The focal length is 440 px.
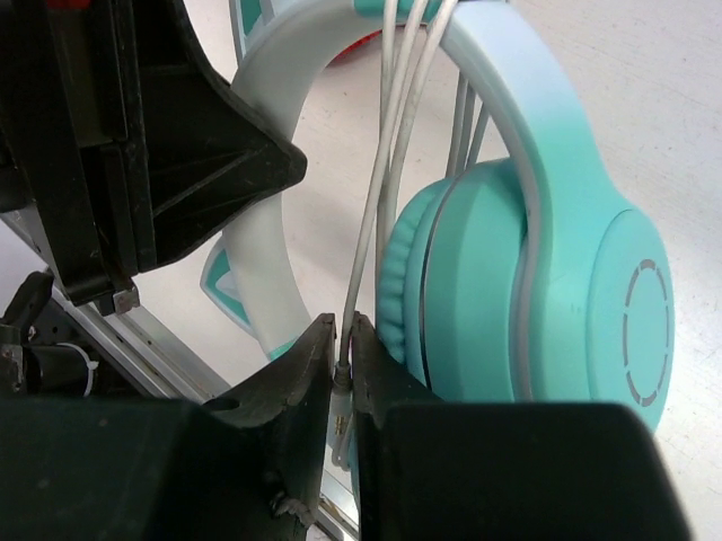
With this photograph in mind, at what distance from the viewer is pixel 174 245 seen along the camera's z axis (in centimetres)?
14.1

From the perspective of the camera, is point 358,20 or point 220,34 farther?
point 220,34

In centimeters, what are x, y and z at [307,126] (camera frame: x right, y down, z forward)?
(-4.8, -13.5, 39.6)

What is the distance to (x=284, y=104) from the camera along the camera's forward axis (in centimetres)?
14.9

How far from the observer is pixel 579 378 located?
3.57 inches

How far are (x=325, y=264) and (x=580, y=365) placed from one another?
0.291 m

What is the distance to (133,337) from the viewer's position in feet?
1.383

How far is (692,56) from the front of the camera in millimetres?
323

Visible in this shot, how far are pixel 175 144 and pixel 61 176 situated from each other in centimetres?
3.7

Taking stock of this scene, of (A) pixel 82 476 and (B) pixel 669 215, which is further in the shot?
(B) pixel 669 215

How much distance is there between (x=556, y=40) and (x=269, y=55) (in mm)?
313

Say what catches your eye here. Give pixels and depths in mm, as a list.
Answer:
- teal headphones [542, 304]: 88 mm

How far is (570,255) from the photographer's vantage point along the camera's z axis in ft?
0.295

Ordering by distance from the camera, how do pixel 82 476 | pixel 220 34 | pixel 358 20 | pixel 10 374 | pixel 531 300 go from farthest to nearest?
pixel 220 34 > pixel 10 374 > pixel 358 20 > pixel 531 300 > pixel 82 476

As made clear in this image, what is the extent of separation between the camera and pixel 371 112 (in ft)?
1.252

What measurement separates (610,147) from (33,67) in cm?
35.5

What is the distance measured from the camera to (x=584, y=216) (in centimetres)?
9.3

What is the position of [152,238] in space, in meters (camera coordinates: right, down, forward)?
(-0.059, -0.011, 0.125)
